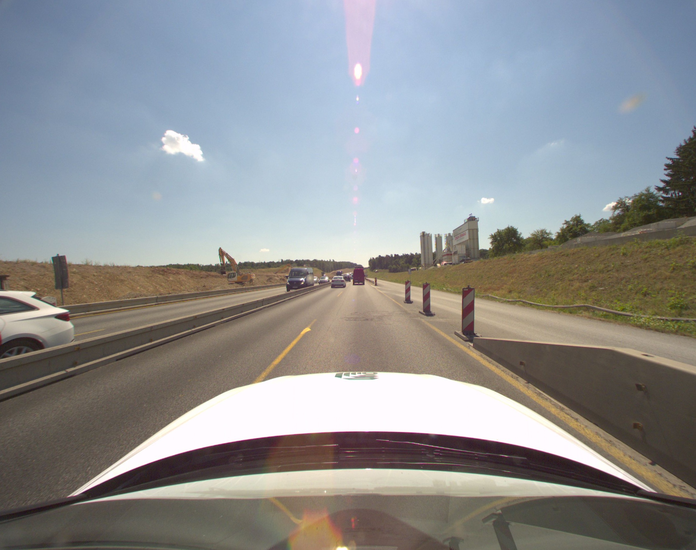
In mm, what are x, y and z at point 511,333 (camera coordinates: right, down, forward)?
(4101, 1525, 6750)

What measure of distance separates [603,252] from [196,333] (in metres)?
22.2

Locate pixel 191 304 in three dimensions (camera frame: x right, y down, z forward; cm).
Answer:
(-980, 182, 1576)

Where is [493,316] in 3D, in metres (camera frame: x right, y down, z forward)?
(5.14, 1.55, 9.49)

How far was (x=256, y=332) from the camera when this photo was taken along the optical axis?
23.3ft

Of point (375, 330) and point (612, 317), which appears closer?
point (375, 330)

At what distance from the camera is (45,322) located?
427 cm

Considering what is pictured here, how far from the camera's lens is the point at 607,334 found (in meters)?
6.48

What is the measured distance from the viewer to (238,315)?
383 inches

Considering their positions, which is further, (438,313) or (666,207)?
(666,207)

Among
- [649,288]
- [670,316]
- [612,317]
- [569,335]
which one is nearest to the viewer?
[569,335]

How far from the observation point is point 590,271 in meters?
15.4

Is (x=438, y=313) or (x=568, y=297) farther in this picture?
(x=568, y=297)

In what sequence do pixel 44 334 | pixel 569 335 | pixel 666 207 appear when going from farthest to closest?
pixel 666 207 → pixel 569 335 → pixel 44 334

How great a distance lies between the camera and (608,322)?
8.40 m

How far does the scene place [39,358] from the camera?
369cm

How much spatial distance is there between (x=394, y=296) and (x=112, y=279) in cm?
4758

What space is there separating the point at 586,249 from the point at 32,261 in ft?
204

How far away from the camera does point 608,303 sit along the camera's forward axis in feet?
39.2

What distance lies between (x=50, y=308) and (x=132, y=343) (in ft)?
4.63

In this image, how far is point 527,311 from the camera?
10.6 meters

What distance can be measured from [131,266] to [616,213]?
103098 millimetres

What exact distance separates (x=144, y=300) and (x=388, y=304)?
43.7 ft
